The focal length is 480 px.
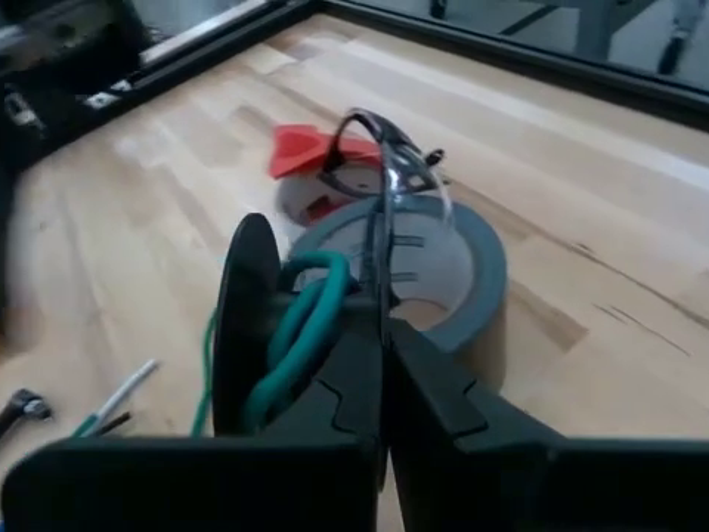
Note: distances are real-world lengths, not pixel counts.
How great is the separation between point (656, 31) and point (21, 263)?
206.5 centimetres

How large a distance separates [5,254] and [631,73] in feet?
1.363

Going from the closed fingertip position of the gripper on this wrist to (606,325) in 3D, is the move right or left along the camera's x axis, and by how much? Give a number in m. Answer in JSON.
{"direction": "right", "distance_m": 0.126}

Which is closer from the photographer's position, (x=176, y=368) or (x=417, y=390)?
(x=417, y=390)

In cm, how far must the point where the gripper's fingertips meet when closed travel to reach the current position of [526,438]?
5.3

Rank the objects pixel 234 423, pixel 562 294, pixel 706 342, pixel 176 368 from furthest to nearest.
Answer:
pixel 176 368 > pixel 562 294 > pixel 706 342 > pixel 234 423

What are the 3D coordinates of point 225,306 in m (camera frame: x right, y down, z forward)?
(-0.030, 0.009, 0.111)

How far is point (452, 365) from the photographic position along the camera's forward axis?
80 mm

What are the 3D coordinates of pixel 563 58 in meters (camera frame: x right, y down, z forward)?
(0.177, -0.176, 0.410)

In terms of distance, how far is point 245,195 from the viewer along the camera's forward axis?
409 millimetres

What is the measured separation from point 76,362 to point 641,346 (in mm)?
346

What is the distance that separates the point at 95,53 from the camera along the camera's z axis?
162 millimetres

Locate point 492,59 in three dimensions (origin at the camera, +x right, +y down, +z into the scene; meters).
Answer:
(0.132, -0.197, 0.461)

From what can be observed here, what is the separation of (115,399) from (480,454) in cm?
29.1

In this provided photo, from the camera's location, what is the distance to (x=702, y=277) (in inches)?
10.35

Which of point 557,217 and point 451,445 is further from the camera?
point 557,217

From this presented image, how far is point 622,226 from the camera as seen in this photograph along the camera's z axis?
11.69 inches

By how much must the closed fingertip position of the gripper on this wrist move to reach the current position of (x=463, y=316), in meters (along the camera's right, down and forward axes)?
(0.037, 0.002, 0.081)

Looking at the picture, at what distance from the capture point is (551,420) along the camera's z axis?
23.0cm

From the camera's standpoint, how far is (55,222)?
1.478ft

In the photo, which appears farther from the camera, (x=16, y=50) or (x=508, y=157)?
(x=508, y=157)

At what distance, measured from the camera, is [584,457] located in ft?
0.120

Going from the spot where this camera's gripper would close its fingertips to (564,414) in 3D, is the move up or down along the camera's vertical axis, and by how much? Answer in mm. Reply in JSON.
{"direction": "down", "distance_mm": 53}

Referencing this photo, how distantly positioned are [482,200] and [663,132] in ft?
0.452

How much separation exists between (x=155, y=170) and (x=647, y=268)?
428 millimetres

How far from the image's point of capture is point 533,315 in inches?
10.64

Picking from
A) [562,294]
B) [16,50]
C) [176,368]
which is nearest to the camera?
[16,50]
